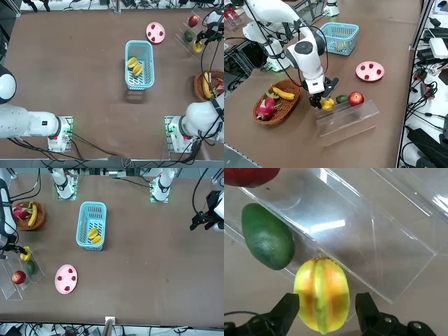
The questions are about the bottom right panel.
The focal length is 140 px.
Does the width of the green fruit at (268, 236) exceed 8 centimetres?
No
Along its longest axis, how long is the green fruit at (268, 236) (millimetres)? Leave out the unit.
81
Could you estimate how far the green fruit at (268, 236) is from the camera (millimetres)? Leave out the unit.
162
